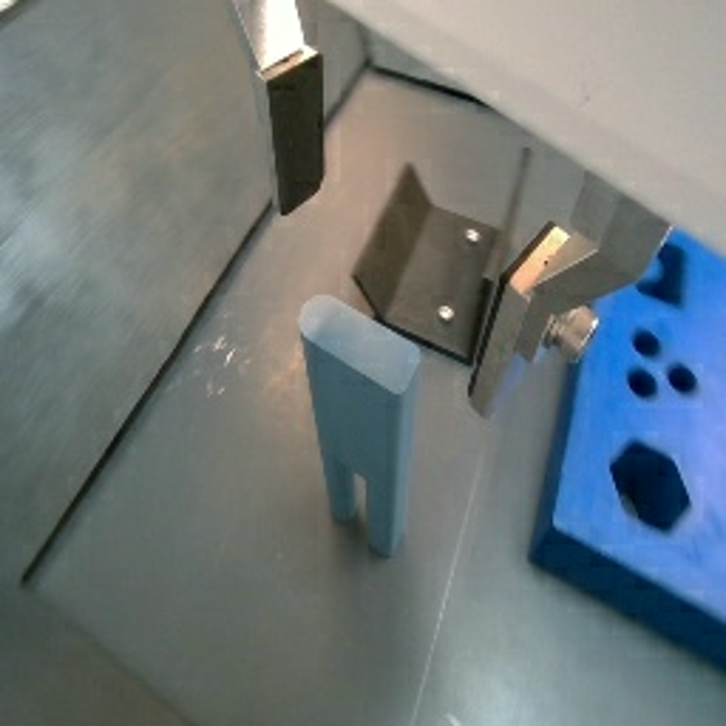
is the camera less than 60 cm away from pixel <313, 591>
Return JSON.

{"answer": true}

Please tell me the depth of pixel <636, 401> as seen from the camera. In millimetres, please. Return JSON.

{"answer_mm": 278}

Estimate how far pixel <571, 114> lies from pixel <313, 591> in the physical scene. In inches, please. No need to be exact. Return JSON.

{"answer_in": 10}

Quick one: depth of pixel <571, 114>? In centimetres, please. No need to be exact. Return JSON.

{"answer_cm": 7}

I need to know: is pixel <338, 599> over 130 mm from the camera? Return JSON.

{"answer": true}

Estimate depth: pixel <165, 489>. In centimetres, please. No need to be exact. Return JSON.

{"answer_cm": 32}

